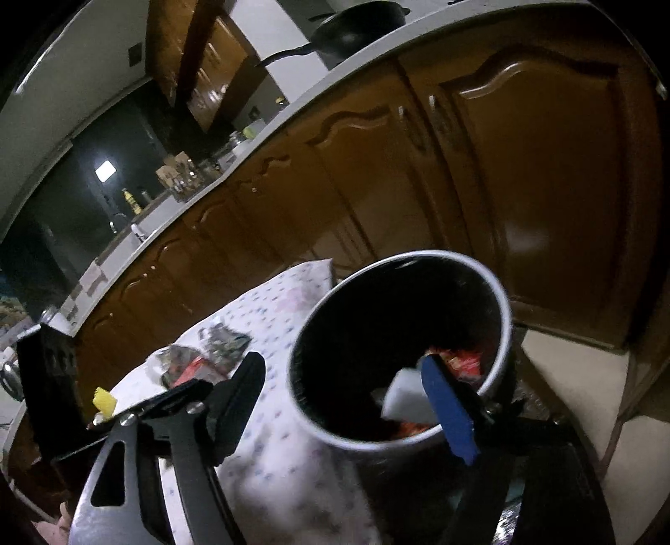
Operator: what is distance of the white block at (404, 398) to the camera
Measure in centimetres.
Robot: 22 cm.
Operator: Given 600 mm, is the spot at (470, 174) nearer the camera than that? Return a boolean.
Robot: True
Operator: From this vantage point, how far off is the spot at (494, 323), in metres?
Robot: 0.19 m.
